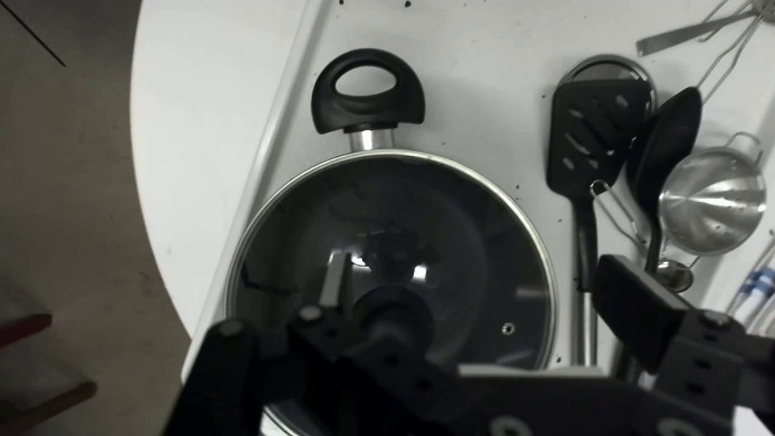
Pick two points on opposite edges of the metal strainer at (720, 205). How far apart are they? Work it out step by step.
True size ~ 8.5 cm
Opposite edges: (696, 152), (739, 244)
Apparent size = sqrt((739 - 696)**2 + (244 - 152)**2) = 102 px
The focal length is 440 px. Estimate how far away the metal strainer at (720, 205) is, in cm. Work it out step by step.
Distance = focal length * true size / apparent size = 440 * 8.5 / 102 = 36.7 cm
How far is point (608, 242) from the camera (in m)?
0.41
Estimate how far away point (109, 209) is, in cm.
118.9
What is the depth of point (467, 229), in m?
0.39
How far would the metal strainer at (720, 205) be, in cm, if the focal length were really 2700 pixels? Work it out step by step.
Distance = focal length * true size / apparent size = 2700 * 8.5 / 102 = 225.0 cm
